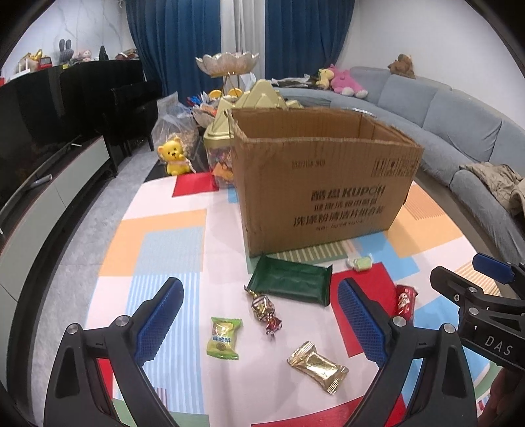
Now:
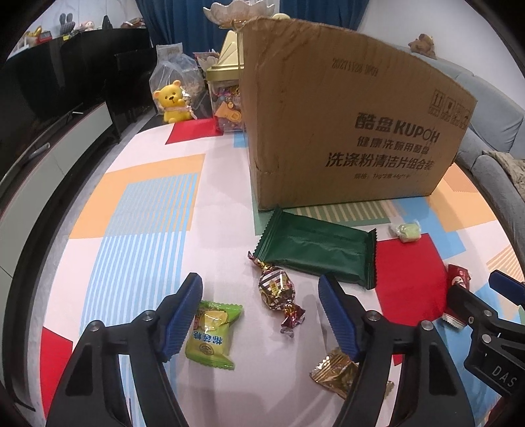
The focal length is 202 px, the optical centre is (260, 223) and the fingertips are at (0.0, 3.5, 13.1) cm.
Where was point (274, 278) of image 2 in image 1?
[260, 301]
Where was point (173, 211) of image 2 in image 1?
[187, 256]
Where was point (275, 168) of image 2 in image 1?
[258, 230]
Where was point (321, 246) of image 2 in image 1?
[292, 279]
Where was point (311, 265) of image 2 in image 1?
[285, 292]
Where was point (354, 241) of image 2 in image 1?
[316, 275]
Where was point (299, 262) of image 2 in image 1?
[277, 291]
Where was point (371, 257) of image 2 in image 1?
[327, 285]
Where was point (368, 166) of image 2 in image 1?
[325, 221]
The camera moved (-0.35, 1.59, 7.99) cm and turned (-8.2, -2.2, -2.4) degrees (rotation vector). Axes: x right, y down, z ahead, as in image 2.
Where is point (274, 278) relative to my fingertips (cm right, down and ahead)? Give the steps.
Same point in image 1: (260, 301)
Lens distortion: small
With the camera's turn undone = (260, 301) rotated by (8.2, 2.2, 2.4) degrees = (265, 269)
Parallax in x = 265 − 274 = -9 px, too small to triangulate
Depth by eye ≈ 12.3 cm
Right of the camera ≈ 0.9 cm
Down from the camera ≈ 3.5 cm
Offset = (right, down, depth) − fingertips = (0.9, 3.5, 12.3) − (0.0, 3.5, 13.1) = (0.9, 0.0, -0.8) cm
Between the fingers? yes
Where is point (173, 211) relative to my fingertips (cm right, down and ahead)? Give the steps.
Same point in image 1: (187, 256)
Lens distortion: small
With the camera's turn undone = (187, 256) rotated by (8.2, 2.2, 2.4) degrees = (196, 224)
Parallax in x = 196 − 173 = 23 px
Pixels from centre = 196 − 260 = -64 px
Depth = (focal length × move right − pixels from centre × move ahead) ÷ parallax = (202 × (-0.35) − (-64) × 7.99) ÷ 23 = (-70.7 − (-511.36)) ÷ 23 = 440.66 ÷ 23 = 19.2 cm
Right of the camera ≈ -8.8 cm
Down from the camera ≈ -1.2 cm
Offset = (right, down, depth) − fingertips = (-8.8, -1.2, 19.2) − (0.0, 3.5, 13.1) = (-8.8, -4.7, 6.1) cm
Between the fingers? no
